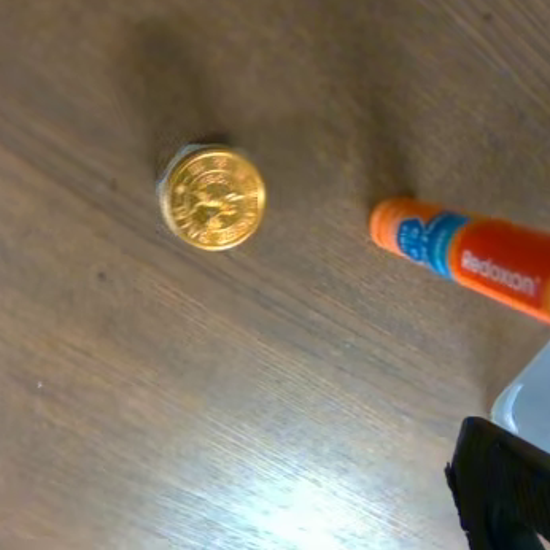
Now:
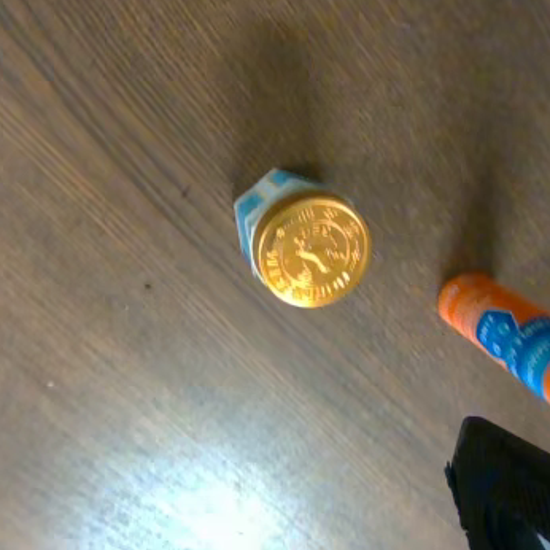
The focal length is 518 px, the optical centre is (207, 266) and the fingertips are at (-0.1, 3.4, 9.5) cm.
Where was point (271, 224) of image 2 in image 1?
[172, 184]
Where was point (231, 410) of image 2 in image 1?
[209, 375]
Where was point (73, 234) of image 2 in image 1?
[25, 244]
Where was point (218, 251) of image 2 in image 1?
[155, 230]
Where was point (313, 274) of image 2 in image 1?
[220, 218]
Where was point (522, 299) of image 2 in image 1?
[438, 207]
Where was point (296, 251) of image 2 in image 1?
[198, 202]
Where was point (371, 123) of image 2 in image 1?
[258, 86]
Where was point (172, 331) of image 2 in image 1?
[134, 312]
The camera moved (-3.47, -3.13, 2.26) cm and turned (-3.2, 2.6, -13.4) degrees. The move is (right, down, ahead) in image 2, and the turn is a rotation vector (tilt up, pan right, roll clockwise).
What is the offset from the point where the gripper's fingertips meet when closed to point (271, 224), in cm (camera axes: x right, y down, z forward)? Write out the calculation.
Match in image 1: (172, 184)
Lens distortion: small
Without the rotation = (172, 184) rotated by (3.2, -2.6, 13.4) degrees = (172, 145)
Shift in x = 172 - 271 = -99 px
Pixels from centre = 172 - 207 = -35 px
Depth = (focal length · move right - pixels from centre · move ahead) / shift = (518 · (-3.47) - (-35) · 2.26) / (-99) = (-1797.46 - (-79.1)) / (-99) = -1718.36 / (-99) = 17.4 cm
Right of the camera = (x - centre x) · depth / focal length = (271 - 207) · 17.4 / 518 = 2.1 cm
Down from the camera = (y - centre y) · depth / focal length = (224 - 266) · 17.4 / 518 = -1.4 cm
From the fingertips = (right, down, depth) - fingertips = (2.1, -1.4, 17.4) - (-0.1, 3.4, 9.5) = (2.2, -4.8, 7.9) cm
Between the fingers? no
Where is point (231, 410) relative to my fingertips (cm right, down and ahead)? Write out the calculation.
Match in image 1: (209, 375)
Lens distortion: small
Without the rotation = (209, 375) rotated by (3.2, -2.6, 13.4) degrees = (164, 340)
Shift in y = 340 - 410 = -70 px
Pixels from centre = 340 - 266 = 74 px
Depth = (focal length · move down - pixels from centre · move ahead) / shift = (518 · (-3.13) - 74 · 2.26) / (-70) = (-1621.34 - 167.24) / (-70) = -1788.58 / (-70) = 25.6 cm
Right of the camera = (x - centre x) · depth / focal length = (231 - 207) · 25.6 / 518 = 1.2 cm
Down from the camera = (y - centre y) · depth / focal length = (410 - 266) · 25.6 / 518 = 7.1 cm
From the fingertips = (right, down, depth) - fingertips = (1.2, 7.1, 25.6) - (-0.1, 3.4, 9.5) = (1.3, 3.7, 16.1) cm
Between the fingers? no
